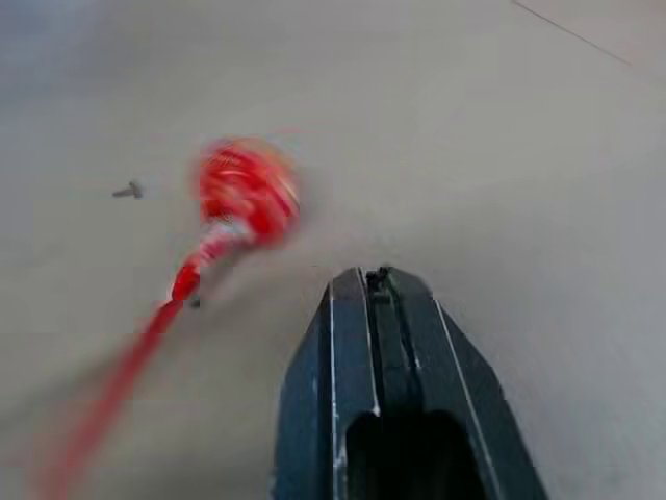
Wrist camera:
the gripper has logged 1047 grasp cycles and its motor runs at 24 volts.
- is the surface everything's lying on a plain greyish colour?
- yes, the surface is a plain greyish colour.
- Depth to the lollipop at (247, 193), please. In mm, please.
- ~112 millimetres
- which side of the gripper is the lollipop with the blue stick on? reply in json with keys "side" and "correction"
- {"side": "left", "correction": "the lollipop's stick is red, not blue"}
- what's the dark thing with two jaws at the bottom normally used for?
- it's used for grabbing and holding objects.
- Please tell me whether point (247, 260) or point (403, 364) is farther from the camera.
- point (247, 260)
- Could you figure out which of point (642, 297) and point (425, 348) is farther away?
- point (642, 297)
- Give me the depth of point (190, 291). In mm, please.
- ~101 millimetres
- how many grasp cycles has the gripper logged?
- the gripper has logged 1047 grasp cycles.
